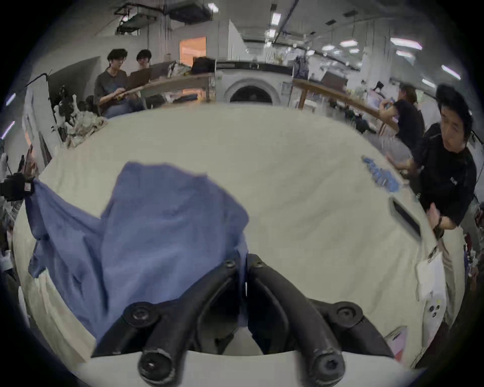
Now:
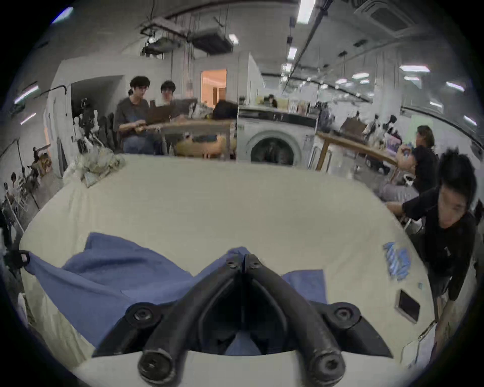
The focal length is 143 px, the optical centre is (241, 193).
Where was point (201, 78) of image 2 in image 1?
[179, 49]
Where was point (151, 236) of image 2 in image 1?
[129, 150]
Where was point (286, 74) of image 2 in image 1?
[270, 40]
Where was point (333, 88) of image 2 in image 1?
[321, 55]
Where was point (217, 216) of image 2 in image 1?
[190, 128]
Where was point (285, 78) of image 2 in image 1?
[269, 44]
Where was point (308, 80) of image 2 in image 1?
[294, 46]
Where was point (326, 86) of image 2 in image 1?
[312, 52]
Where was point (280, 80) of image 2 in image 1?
[264, 46]
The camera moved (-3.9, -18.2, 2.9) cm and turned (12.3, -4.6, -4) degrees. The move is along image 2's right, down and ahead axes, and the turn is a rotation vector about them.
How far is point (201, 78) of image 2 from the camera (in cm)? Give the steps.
Match in image 1: (179, 49)
Lens distortion: too large to triangulate
Depth by eye ≈ 445.5 cm
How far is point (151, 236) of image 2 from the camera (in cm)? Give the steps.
Match in image 1: (129, 150)
Lens distortion: too large to triangulate
Depth by eye ≈ 32.0 cm
